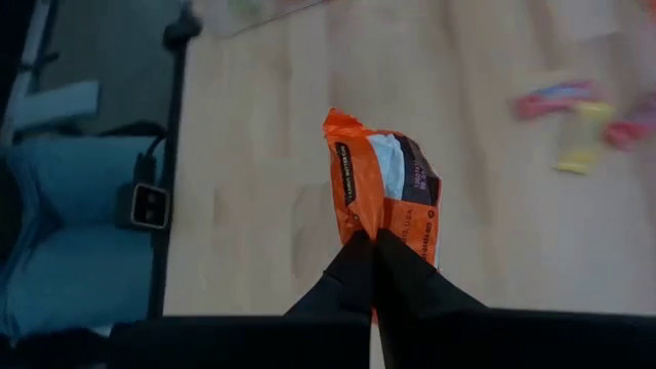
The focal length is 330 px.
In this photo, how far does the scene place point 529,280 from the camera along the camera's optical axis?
0.865 feet

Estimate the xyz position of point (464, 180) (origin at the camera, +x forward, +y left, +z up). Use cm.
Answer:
(29.9, -12.0, 0.4)

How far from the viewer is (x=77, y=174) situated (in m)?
0.72

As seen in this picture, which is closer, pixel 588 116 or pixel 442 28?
pixel 588 116

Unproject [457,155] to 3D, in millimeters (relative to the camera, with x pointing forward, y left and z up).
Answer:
(307, -117, 28)

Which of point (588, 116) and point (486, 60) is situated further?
point (486, 60)

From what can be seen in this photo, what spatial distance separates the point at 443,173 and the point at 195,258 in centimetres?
27.0

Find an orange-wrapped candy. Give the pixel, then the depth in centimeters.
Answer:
(386, 190), 11.2 centimeters

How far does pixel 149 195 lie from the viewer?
1.157 ft

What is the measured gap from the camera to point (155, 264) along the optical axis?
0.37 m

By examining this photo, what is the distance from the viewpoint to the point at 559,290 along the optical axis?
0.26m

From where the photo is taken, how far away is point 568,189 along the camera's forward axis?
0.897 ft

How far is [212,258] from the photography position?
0.35 meters

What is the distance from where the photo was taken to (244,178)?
367mm

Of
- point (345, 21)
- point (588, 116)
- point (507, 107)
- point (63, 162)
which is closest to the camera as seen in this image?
point (588, 116)

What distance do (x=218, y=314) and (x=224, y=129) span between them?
205 millimetres

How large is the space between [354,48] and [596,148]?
249 millimetres

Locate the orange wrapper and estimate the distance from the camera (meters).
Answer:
(412, 222), 0.114 meters

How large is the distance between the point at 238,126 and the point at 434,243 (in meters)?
0.32
